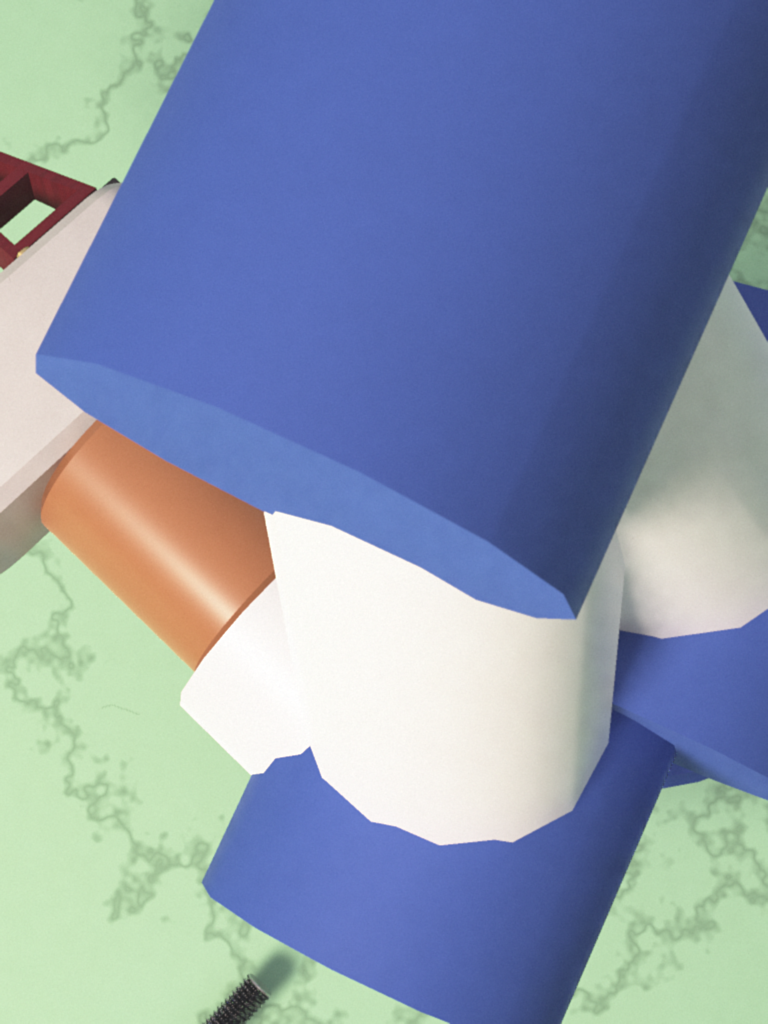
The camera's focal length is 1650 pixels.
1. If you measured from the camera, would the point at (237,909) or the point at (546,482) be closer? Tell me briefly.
It's the point at (546,482).
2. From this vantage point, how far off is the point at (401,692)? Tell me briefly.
The point at (401,692) sits about 35.7 cm away.
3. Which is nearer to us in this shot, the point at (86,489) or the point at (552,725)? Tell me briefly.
That's the point at (552,725).
